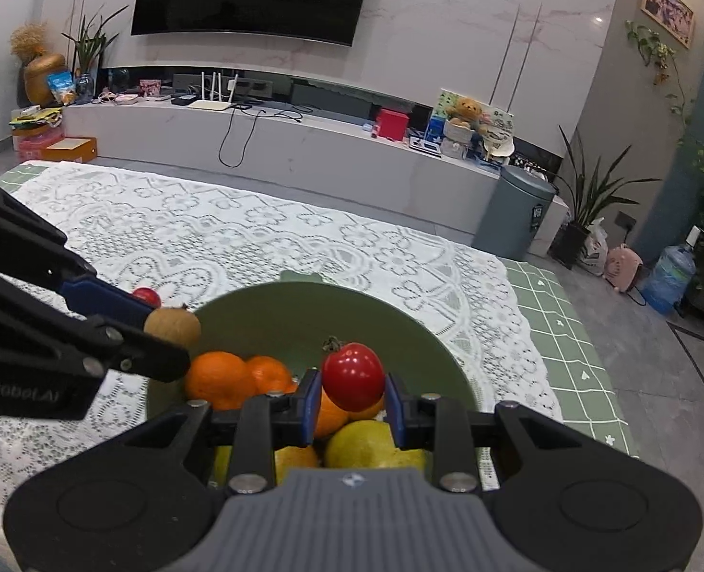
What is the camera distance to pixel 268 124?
1.43 meters

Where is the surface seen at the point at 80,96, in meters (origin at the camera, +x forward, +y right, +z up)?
(1.408, -1.571, 1.113)

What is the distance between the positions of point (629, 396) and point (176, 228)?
1417 mm

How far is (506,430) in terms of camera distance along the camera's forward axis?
74 millimetres

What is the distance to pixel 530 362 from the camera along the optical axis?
0.37 metres

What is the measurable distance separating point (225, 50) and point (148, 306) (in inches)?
72.07

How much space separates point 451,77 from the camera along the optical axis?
1.44 metres

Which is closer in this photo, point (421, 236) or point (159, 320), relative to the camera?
point (159, 320)

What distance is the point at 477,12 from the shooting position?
4.021 feet

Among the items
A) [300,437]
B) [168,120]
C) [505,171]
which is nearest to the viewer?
[300,437]

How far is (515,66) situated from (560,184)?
0.66 metres

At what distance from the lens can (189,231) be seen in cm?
42.9

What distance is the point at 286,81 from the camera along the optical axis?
1574 mm

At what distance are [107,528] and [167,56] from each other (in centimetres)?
212.8

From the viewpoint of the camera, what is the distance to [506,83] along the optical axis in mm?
1414

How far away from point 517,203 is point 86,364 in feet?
4.74

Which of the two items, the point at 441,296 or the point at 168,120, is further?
the point at 168,120

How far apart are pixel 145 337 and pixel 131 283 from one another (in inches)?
10.29

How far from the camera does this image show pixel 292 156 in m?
1.50

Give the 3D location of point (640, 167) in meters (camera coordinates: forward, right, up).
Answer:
(1.466, 1.641, 0.692)

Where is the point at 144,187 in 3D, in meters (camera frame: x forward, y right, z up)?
(0.505, -0.341, 0.164)

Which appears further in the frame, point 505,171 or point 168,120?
point 168,120

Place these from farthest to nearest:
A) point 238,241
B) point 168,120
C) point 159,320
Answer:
1. point 168,120
2. point 238,241
3. point 159,320
